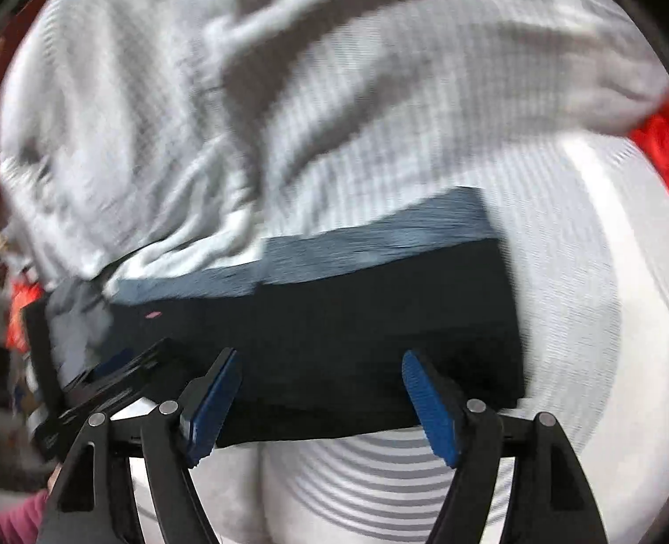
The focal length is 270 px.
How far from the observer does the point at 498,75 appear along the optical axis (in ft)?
0.551

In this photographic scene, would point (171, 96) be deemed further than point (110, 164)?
No

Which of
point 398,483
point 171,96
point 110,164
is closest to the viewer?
point 398,483

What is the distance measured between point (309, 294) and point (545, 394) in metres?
0.241

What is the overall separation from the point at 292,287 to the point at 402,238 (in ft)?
0.403

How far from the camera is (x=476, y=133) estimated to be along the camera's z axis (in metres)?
0.227

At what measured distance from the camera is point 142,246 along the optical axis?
1.388 feet

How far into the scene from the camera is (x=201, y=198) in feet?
1.084

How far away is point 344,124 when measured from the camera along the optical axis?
239 millimetres

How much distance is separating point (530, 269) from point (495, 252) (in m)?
0.038

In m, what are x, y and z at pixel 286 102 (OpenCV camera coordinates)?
(-0.045, -0.165, 0.227)

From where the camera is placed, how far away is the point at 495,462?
0.048 meters

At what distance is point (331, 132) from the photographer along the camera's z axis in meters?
0.247

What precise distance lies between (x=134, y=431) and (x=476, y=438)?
0.336ft

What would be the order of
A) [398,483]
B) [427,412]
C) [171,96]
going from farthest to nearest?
1. [171,96]
2. [398,483]
3. [427,412]

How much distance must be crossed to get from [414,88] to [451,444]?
259 mm

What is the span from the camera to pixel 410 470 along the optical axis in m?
0.176

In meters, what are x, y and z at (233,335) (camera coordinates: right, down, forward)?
(-0.116, 0.072, 0.291)

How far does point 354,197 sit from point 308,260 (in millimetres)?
85

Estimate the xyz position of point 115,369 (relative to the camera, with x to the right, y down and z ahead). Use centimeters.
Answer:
(-18.8, 8.3, 16.7)

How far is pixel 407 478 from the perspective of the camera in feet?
0.571

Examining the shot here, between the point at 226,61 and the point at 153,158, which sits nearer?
the point at 226,61
